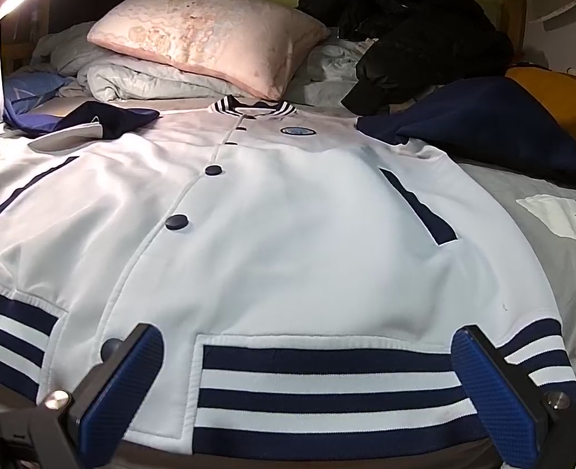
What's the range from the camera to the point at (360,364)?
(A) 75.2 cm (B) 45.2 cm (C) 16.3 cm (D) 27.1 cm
C
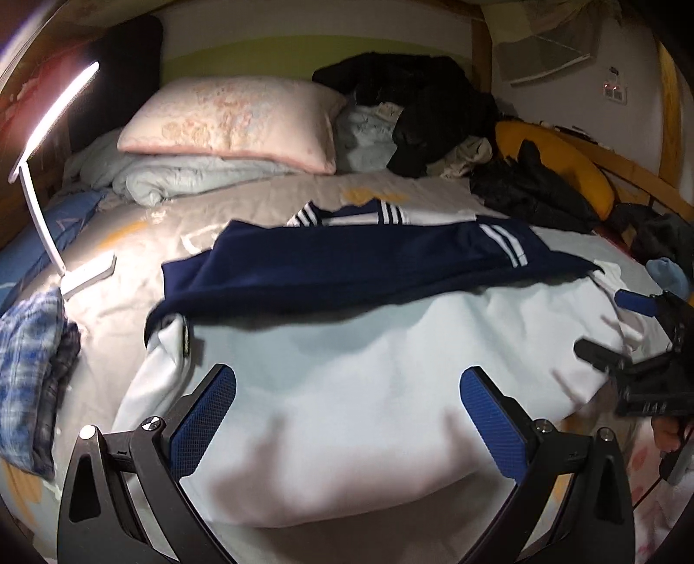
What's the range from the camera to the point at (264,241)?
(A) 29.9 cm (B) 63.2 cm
A
